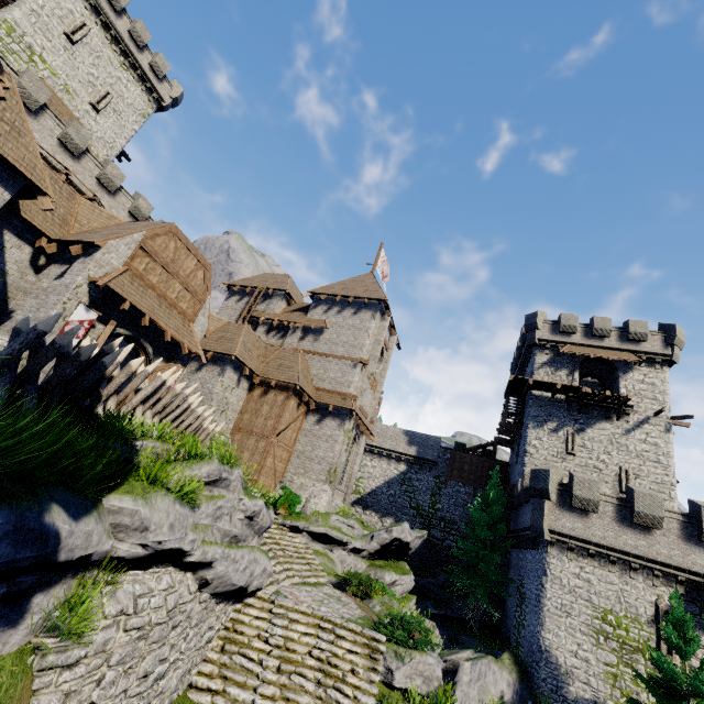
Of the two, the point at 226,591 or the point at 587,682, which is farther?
the point at 587,682

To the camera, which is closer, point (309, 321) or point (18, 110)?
point (18, 110)

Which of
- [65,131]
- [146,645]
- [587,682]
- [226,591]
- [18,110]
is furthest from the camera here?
[65,131]

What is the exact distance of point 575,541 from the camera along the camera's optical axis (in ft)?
66.2

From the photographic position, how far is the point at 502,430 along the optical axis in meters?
32.8

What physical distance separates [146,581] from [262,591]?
646 centimetres

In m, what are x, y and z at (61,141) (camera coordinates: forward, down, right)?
(23.69, -14.18, -19.58)

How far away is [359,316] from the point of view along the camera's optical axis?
91.1ft

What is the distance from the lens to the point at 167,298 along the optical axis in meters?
16.4

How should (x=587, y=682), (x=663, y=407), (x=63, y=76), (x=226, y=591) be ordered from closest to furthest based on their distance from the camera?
(x=226, y=591), (x=587, y=682), (x=663, y=407), (x=63, y=76)

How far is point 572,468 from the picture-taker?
88.0 ft

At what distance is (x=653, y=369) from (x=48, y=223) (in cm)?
4003

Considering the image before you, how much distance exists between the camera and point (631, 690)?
56.3 ft

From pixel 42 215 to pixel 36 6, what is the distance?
25.5 metres

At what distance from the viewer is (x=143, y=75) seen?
33.2m

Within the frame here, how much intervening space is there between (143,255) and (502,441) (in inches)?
1335

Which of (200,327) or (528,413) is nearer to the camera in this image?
(200,327)

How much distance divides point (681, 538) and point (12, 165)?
33.0 metres

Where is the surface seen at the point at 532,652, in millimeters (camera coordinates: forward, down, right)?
(18969, 16212, 9751)

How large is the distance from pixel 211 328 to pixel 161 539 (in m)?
18.4

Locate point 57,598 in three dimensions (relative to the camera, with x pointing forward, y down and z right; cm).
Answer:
(554, 389, -463)

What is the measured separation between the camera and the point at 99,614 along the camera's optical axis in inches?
241

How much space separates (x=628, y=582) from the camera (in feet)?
62.4
